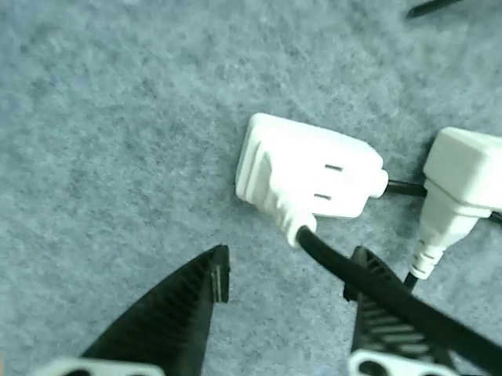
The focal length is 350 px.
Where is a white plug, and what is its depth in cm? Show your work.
Location: (300, 170)
Edges: (237, 168), (366, 202)
Size in the image = sqrt((366 - 237)^2 + (202 - 168)^2) = 133 px
Actual size ≈ 5.0 cm
Depth = focal length * actual size / size in the image = 350 * 5.0 / 133 = 13.2 cm
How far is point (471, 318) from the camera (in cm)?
17.2
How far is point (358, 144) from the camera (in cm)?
13.1
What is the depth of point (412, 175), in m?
0.144
